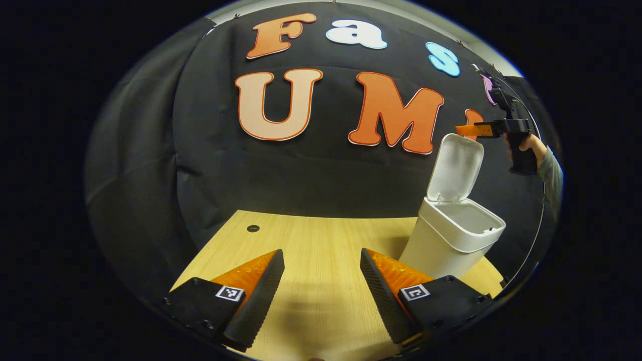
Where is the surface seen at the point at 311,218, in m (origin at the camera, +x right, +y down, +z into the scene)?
(-0.044, 0.207, 0.767)

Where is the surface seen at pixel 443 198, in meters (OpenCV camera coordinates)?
(0.367, 0.057, 0.371)

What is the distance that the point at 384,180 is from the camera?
667mm

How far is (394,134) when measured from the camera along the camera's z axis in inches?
22.05

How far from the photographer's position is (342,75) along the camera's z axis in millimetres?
448

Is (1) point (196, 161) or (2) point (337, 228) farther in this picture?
(2) point (337, 228)

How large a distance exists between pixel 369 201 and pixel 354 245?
0.242 metres

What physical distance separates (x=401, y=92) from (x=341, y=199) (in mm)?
589

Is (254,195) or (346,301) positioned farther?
(254,195)

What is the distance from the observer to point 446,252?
0.228 m

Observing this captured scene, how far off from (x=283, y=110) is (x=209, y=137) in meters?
0.320

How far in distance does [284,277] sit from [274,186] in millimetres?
415

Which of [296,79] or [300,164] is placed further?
[300,164]

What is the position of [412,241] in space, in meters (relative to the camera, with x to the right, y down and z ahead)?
(0.282, 0.209, 0.400)

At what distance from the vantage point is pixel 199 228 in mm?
500

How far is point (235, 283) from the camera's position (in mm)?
75

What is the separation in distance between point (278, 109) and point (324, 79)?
206mm

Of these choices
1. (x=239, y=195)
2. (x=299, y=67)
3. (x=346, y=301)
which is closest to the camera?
(x=346, y=301)

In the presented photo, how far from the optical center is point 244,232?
0.587 m

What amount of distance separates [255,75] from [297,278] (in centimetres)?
81.4

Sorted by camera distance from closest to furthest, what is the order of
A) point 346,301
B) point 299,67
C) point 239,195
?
point 346,301
point 299,67
point 239,195

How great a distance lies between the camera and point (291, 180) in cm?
65.1

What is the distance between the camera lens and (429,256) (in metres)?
0.293
